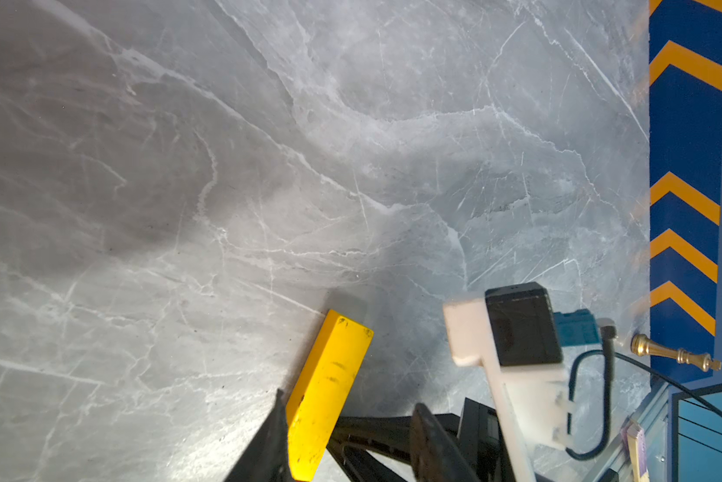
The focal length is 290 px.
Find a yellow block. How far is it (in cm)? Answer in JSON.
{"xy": [342, 343], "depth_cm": 17.5}
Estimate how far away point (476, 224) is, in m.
0.24
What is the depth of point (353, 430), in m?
0.18
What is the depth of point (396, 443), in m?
0.16
